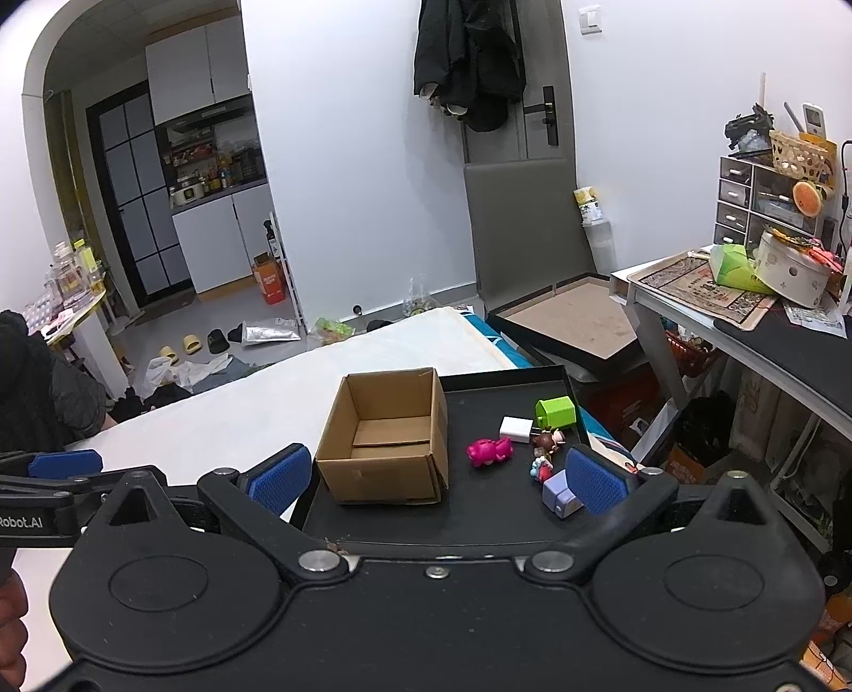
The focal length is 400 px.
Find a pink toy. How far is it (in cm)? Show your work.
Position in the image: (483, 452)
Endpoints: (468, 455), (511, 447)
Span in the image = √((511 - 468)² + (455 - 447)²) = 44 px
Real span ≈ 6.7 cm
Depth = focal length × real span / span in the image = 400 × 6.7 / 44 = 60.9 cm
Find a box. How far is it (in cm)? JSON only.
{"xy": [383, 445], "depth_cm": 63.8}
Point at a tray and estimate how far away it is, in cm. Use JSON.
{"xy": [492, 512], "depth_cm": 51.0}
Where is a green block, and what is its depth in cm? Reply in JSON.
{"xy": [554, 414], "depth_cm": 58.9}
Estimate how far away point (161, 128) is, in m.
2.304
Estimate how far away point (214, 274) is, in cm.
270.9
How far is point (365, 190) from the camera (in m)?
1.716
